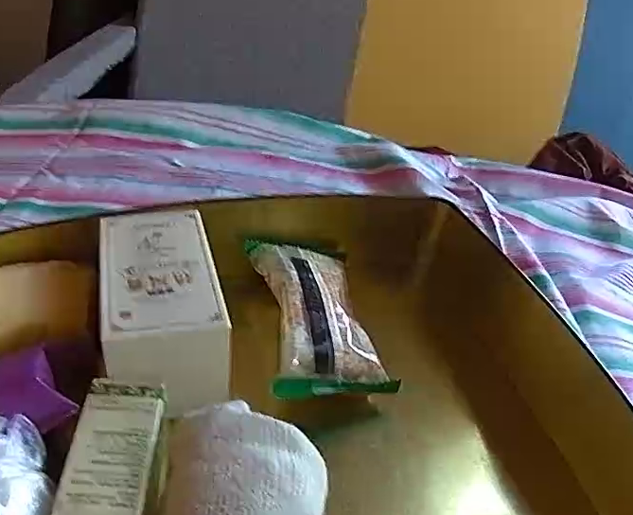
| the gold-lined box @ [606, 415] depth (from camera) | 0.234 m |
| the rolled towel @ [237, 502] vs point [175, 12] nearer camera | the rolled towel @ [237, 502] |
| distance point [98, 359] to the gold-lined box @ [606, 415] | 0.228 m |
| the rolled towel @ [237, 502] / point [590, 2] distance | 1.071 m |
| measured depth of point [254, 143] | 0.497 m |
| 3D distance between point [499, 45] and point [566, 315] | 0.741 m |
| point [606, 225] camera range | 0.495 m |
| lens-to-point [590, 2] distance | 0.910 m |
